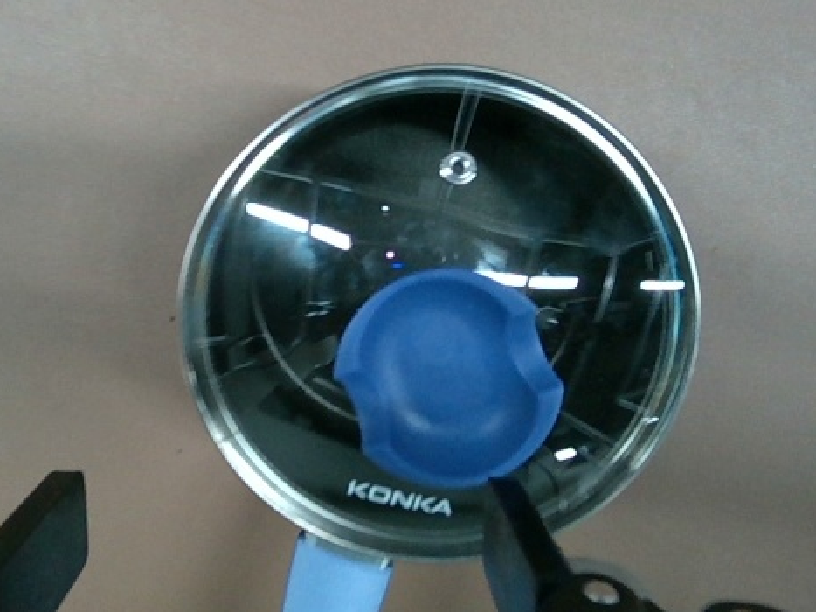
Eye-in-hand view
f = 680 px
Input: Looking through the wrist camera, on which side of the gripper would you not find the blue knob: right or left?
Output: left
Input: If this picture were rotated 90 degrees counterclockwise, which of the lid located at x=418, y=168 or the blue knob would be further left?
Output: the lid
